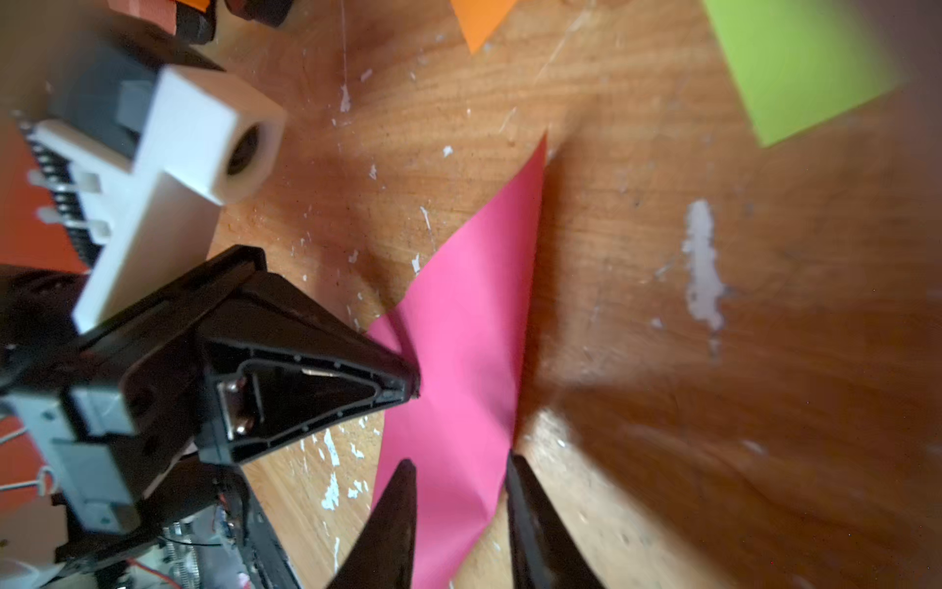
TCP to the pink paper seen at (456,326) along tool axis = 4.4 centimeters
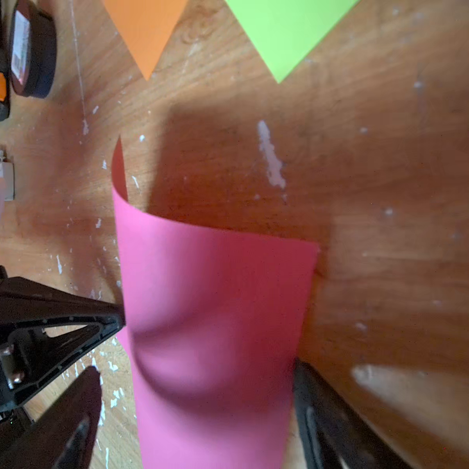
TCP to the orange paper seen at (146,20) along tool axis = 13.1 centimeters
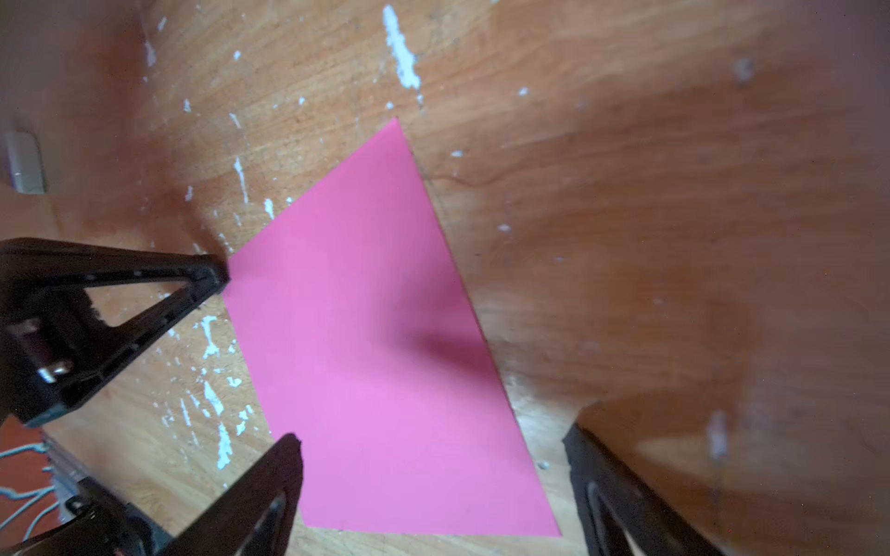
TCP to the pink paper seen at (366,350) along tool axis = 4.3 centimeters
